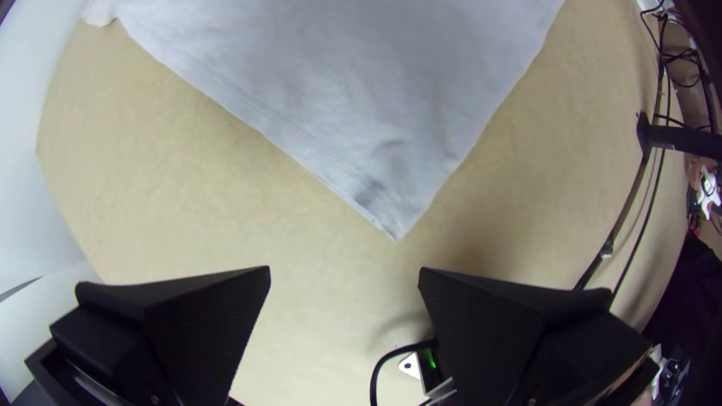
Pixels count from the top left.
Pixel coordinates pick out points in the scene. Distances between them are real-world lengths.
Point 478,150 and point 339,392 are 26.6 centimeters apart.
Checking point 481,121 against point 339,392, the one with less depth is point 481,121.
From point 275,168 to point 523,141 it is 18.9 centimeters.
As the crow flies, point 365,262 to point 481,121 is 13.5 centimeters.
The distance from the camera to point 275,168 is 17.9 centimeters.
